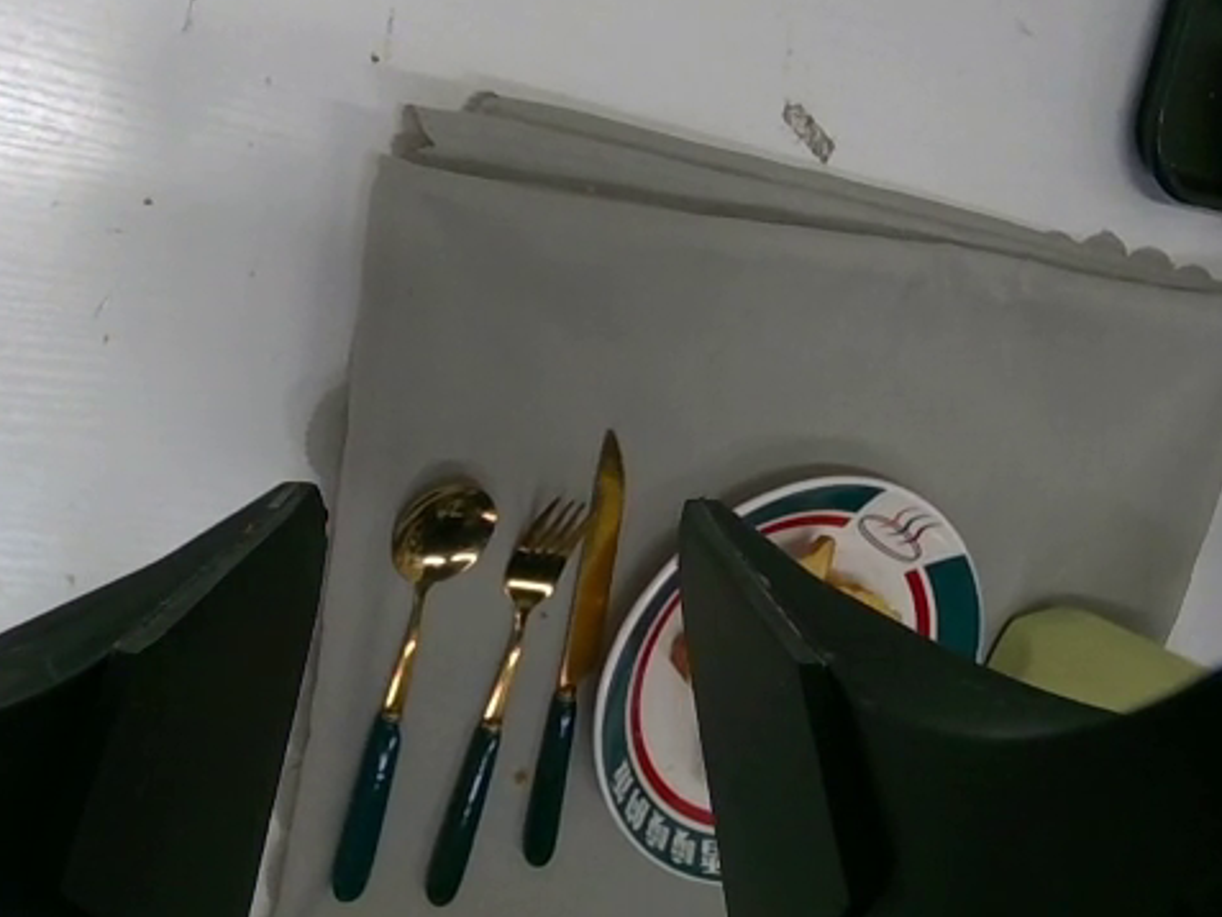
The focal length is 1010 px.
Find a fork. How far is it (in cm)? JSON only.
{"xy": [544, 549], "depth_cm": 40.1}
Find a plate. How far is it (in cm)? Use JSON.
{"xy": [903, 549], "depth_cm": 45.8}
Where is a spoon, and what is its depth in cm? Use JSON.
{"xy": [441, 531], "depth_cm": 37.6}
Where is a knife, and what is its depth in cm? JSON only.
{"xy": [590, 608], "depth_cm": 41.8}
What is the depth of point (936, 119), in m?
0.428
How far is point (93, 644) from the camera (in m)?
0.088
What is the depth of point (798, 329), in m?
0.415
